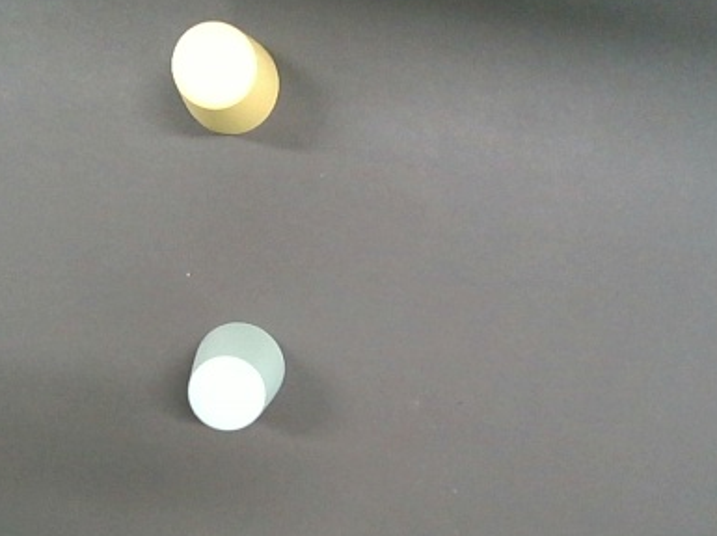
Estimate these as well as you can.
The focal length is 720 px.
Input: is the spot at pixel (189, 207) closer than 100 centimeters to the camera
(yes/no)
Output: Yes.
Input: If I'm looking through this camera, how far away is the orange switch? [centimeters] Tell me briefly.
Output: No orange switch in view, so I can't say.
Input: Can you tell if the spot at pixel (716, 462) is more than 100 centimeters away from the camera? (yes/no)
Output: No.
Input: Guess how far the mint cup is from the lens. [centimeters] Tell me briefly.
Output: About 49.7 centimeters from the camera.
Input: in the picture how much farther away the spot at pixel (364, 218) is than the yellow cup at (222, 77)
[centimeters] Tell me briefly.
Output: My estimate is 10.3 centimeters.
